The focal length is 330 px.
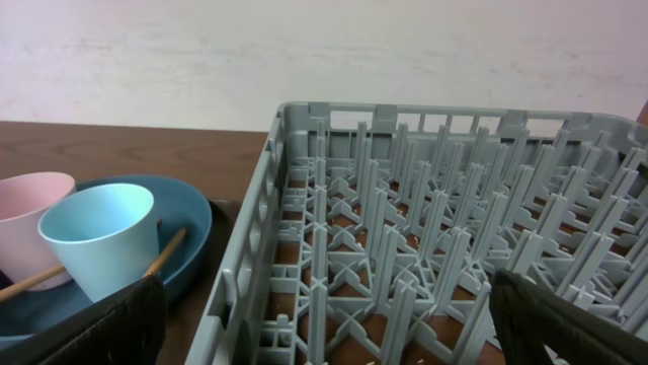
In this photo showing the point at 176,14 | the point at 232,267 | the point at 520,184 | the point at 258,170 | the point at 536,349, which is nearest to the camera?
the point at 536,349

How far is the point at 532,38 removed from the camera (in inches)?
20.66

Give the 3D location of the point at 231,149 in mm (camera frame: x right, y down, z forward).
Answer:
(-151, -53, 554)

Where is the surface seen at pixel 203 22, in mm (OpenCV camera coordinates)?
(-191, -257, 530)

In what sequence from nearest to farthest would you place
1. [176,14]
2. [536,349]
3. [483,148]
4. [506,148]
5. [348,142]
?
[536,349] < [506,148] < [483,148] < [348,142] < [176,14]

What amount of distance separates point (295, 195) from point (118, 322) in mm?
343

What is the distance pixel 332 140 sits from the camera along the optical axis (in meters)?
0.479

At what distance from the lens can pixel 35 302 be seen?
0.909 feet

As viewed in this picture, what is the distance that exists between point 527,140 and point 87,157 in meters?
0.657

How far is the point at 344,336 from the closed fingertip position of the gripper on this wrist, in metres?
0.180

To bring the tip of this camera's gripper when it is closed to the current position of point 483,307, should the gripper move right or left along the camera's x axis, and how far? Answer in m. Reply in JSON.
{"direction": "right", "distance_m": 0.111}

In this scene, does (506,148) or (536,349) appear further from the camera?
(506,148)

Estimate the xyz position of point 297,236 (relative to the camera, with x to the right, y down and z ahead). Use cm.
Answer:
(-2.5, 5.9, 35.1)

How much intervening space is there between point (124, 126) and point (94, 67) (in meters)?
0.110

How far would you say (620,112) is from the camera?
1.895 feet

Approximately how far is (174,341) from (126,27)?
0.514 m

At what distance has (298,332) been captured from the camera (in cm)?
25.3

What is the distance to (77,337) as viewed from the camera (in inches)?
2.53

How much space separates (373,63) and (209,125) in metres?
0.319

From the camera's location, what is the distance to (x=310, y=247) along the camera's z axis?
0.334 m

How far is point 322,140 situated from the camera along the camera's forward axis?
457mm

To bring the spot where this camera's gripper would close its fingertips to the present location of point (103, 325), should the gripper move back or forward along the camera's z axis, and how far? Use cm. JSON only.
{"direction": "back", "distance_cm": 2.4}

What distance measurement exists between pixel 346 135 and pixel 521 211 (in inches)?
9.58

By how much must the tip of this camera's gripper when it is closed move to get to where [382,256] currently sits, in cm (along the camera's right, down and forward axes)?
(4.9, 2.4, 16.5)

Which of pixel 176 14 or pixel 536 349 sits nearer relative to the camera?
pixel 536 349

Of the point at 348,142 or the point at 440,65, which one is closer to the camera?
the point at 348,142

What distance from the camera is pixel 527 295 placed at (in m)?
0.077
